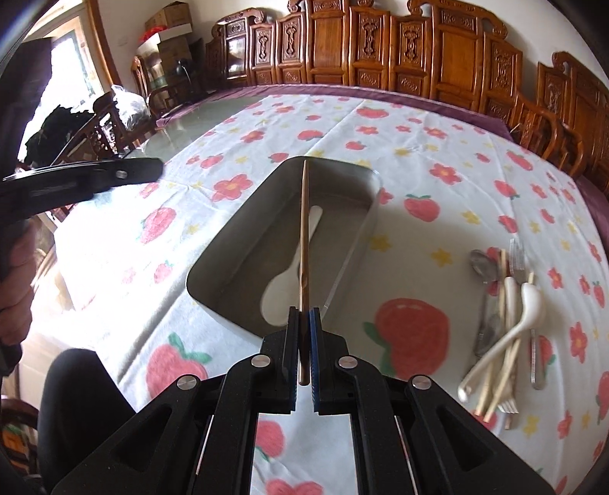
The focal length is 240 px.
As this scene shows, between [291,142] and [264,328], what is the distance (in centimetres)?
34.8

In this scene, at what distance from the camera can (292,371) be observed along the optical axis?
7.8 centimetres

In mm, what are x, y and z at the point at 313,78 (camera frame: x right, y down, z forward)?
(53, -1000, 1141)

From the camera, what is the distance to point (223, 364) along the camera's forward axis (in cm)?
18.8

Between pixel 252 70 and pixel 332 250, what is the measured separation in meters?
1.639

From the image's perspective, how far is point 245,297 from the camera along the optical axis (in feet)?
0.750

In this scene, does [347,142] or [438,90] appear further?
[438,90]

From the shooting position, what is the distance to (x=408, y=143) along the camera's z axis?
1.258ft

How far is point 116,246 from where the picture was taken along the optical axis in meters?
0.313

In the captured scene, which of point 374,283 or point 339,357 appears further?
point 374,283

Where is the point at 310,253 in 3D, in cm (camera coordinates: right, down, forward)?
(0.6, 0.6, 25.2)

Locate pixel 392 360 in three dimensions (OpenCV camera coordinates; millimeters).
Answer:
(75, 94, 174)

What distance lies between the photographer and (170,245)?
0.958ft

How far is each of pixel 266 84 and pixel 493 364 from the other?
171.4 cm

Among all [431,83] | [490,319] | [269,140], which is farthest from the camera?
[431,83]

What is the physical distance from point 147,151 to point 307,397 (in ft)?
2.518

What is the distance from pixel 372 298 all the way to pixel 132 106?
6.748 ft

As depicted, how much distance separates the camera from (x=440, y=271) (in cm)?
21.9

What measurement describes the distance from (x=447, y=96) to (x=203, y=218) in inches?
48.31

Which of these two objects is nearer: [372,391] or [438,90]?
[372,391]

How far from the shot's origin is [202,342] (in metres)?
0.203

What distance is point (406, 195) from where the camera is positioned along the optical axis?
29.5 centimetres

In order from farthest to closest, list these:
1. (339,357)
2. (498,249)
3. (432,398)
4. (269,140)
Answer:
1. (269,140)
2. (498,249)
3. (339,357)
4. (432,398)
